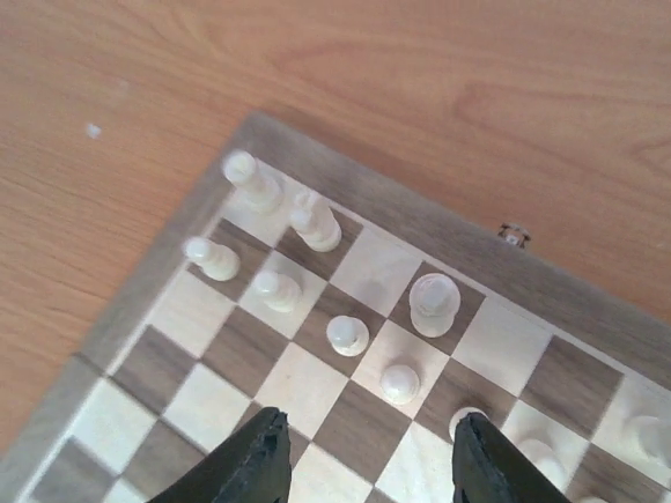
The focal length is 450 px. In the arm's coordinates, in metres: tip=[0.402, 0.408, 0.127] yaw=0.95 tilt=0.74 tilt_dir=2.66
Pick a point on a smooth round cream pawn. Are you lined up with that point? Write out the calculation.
Smooth round cream pawn: at (216, 260)
Going straight down, the gripper lands at: (405, 409)
Gap right in the image ~ -0.077 m
Gap up in the image ~ 0.061 m
Image right, in the arm's axes = (cos(yaw), sin(yaw)) = (cos(0.95), sin(0.95)) = (0.582, 0.813)
Image up, in the arm's axes = (-sin(yaw), cos(yaw)) = (-0.813, 0.582)
Move = gap right * image right + gap up * image up = -0.077 * (0.582, 0.813) + 0.061 * (-0.813, 0.582) = (-0.094, -0.027) m
Target = tip + move = (0.402, 0.408) + (-0.094, -0.027) = (0.308, 0.381) m
Distance to move = sqrt((-0.094)**2 + (-0.027)**2) = 0.098 m
Lined up (within 0.02 m)? 0.098 >= 0.02, so no
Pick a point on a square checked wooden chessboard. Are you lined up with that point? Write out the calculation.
Square checked wooden chessboard: at (212, 357)
Going straight down, the gripper lands at: (405, 409)
Gap right in the image ~ -0.083 m
Gap up in the image ~ 0.022 m
Image right, in the arm's axes = (cos(yaw), sin(yaw)) = (cos(0.95), sin(0.95)) = (0.582, 0.813)
Image up, in the arm's axes = (-sin(yaw), cos(yaw)) = (-0.813, 0.582)
Move = gap right * image right + gap up * image up = -0.083 * (0.582, 0.813) + 0.022 * (-0.813, 0.582) = (-0.066, -0.055) m
Target = tip + move = (0.402, 0.408) + (-0.066, -0.055) = (0.336, 0.353) m
Distance to move = sqrt((-0.066)**2 + (-0.055)**2) = 0.086 m
Lined up (within 0.02 m)? 0.086 >= 0.02, so no
